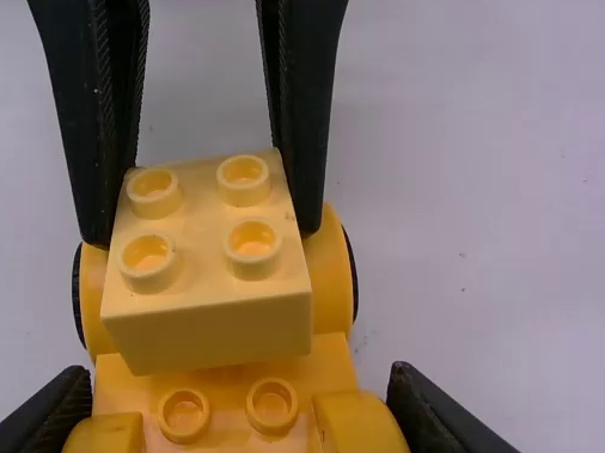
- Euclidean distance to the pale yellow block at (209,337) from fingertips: 2 cm
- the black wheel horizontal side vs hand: Right
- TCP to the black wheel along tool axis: 2 cm
